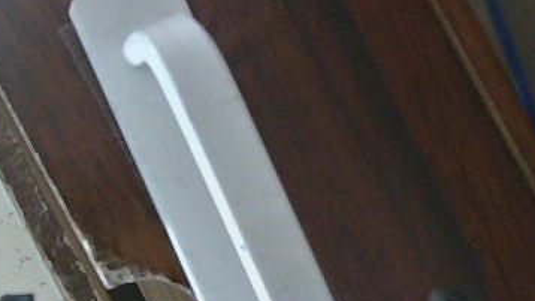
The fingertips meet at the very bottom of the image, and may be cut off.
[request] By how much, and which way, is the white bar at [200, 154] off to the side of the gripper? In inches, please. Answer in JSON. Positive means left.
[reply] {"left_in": 0.3}
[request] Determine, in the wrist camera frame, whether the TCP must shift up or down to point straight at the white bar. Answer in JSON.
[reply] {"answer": "up"}
